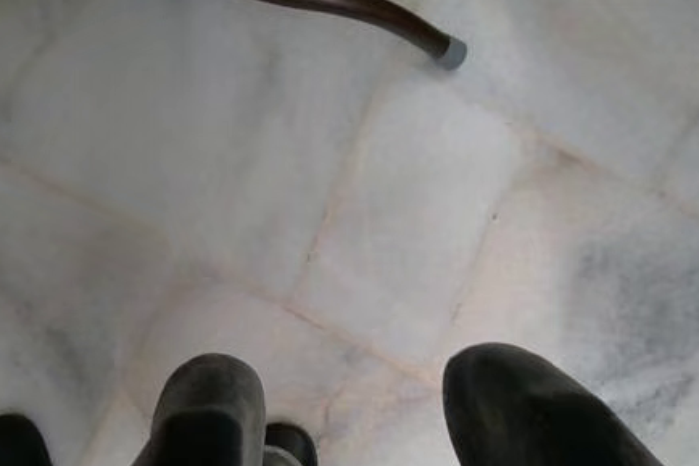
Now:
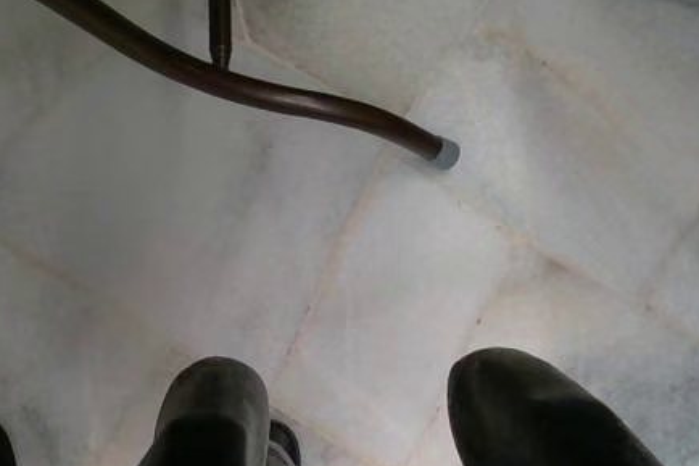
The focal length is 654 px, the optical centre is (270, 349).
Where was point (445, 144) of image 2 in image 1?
[452, 41]
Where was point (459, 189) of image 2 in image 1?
[468, 88]
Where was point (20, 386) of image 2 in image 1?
[44, 308]
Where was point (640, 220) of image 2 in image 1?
[648, 108]
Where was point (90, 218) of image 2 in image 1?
[105, 140]
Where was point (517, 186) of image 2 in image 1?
[525, 82]
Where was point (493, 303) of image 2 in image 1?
[508, 199]
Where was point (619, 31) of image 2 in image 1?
out of view
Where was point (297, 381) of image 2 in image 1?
[318, 286]
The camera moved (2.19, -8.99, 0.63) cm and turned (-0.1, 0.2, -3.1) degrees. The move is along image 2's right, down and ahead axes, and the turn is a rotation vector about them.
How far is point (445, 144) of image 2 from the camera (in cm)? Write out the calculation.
In image 1: (452, 41)
Lens distortion: small
Without the rotation = (452, 41) rotated by (0.1, -0.2, 3.1) degrees = (466, 50)
Disparity in y = 50 - 144 = -94 px
Pixels from centre = 50 - 349 = -299 px
Depth = (focal length * move down - pixels from centre * move ahead) / disparity = (654 * (-8.99) - (-299) * 0.63) / (-94) = (-5879.46 - (-188.37)) / (-94) = -5691.09 / (-94) = 60.5 cm
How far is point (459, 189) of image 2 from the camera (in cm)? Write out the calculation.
In image 1: (468, 88)
Lens distortion: small
Without the rotation = (468, 88) rotated by (0.1, -0.2, 3.1) degrees = (479, 98)
Disparity in y = 98 - 189 = -91 px
Pixels from centre = 98 - 349 = -251 px
Depth = (focal length * move down - pixels from centre * move ahead) / disparity = (654 * (-8.99) - (-251) * 0.63) / (-91) = (-5879.46 - (-158.13)) / (-91) = -5721.33 / (-91) = 62.9 cm
